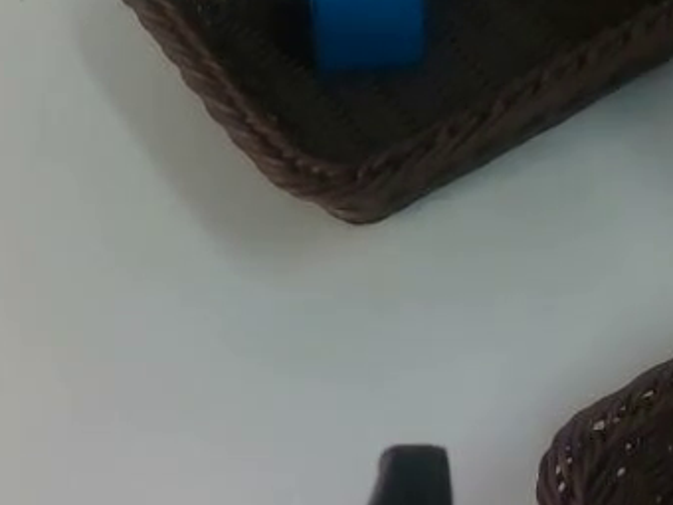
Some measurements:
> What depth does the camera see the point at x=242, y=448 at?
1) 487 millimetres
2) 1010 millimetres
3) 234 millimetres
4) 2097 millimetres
1
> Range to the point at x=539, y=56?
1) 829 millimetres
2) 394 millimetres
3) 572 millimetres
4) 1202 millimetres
3
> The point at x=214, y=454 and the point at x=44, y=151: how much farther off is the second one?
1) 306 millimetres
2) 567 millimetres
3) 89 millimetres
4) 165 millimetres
3
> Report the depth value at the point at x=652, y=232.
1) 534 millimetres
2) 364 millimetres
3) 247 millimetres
1
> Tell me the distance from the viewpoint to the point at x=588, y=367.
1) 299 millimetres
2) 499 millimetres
2
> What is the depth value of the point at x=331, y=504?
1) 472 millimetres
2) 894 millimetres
1
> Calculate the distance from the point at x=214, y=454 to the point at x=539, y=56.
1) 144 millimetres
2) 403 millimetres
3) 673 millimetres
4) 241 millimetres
4
